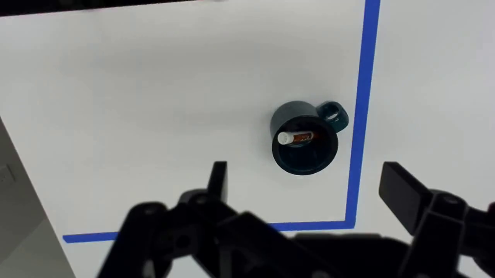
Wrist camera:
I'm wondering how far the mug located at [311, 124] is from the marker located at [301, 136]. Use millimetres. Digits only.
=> 29
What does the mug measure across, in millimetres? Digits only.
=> 104
